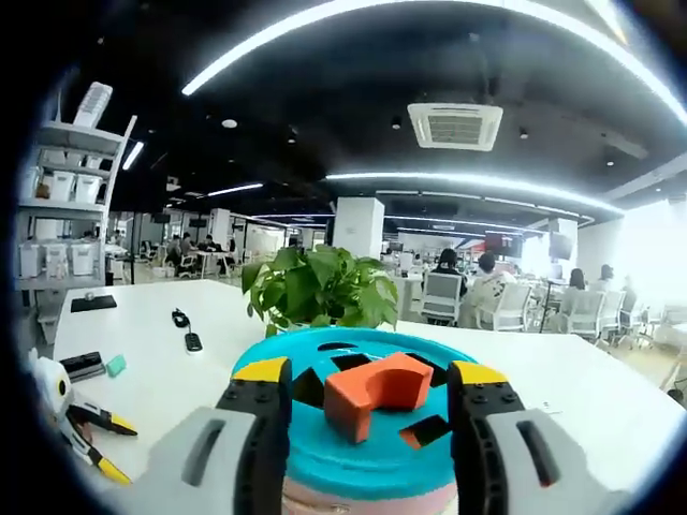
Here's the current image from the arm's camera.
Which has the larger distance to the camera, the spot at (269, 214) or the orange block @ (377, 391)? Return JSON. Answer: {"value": "spot at (269, 214)"}
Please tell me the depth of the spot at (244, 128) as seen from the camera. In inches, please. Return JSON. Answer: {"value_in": 97.1}
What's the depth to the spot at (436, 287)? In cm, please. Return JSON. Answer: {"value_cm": 259.2}
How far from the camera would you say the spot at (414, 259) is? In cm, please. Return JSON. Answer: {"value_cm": 571.9}
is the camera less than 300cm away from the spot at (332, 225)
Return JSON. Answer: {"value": false}
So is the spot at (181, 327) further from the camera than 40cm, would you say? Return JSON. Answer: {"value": true}
